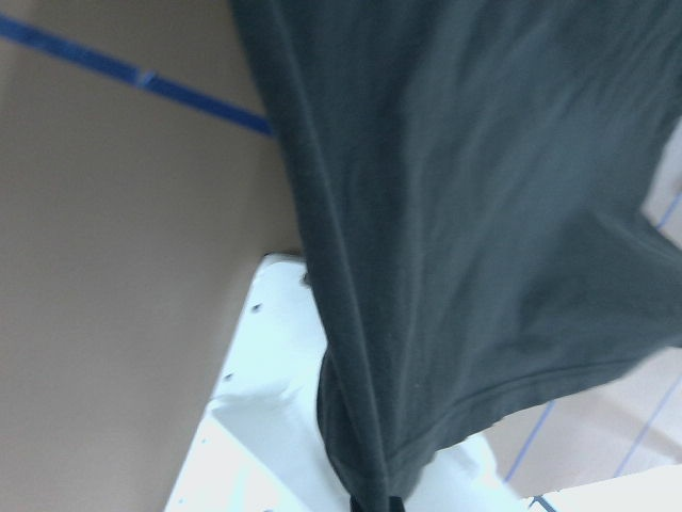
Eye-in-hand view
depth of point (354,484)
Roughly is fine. Its depth is about 6 inches.
